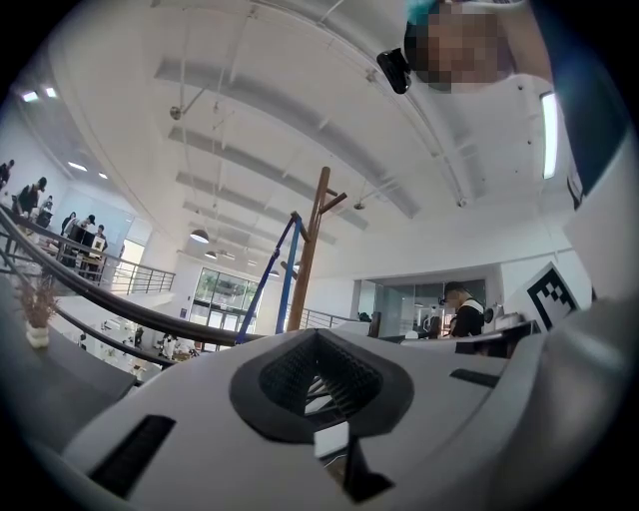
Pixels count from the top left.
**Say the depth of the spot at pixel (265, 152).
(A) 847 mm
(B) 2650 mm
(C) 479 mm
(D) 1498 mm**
B

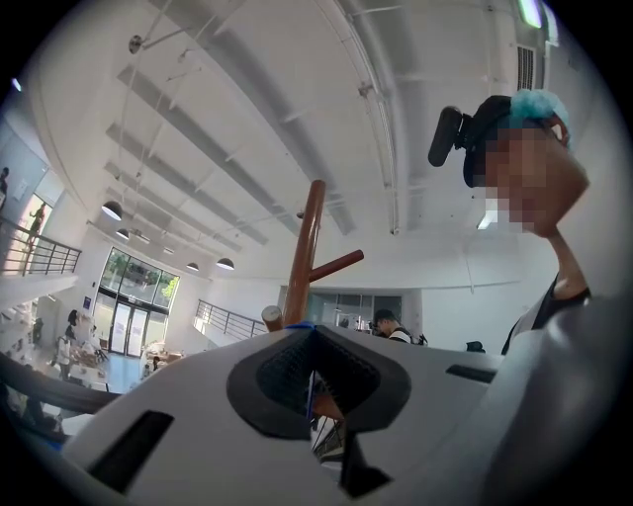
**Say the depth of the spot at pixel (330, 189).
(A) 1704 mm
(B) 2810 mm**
B

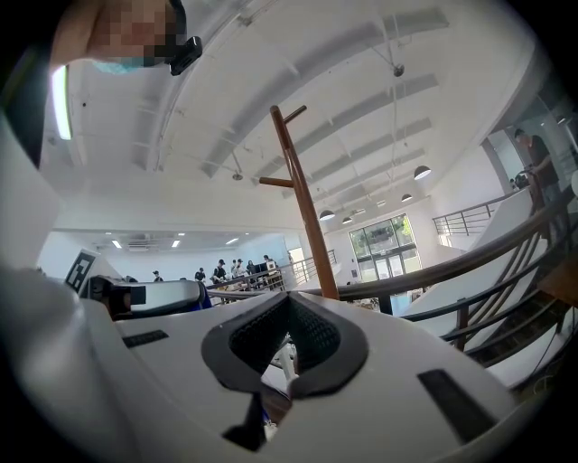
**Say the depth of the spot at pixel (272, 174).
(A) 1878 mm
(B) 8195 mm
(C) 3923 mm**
C

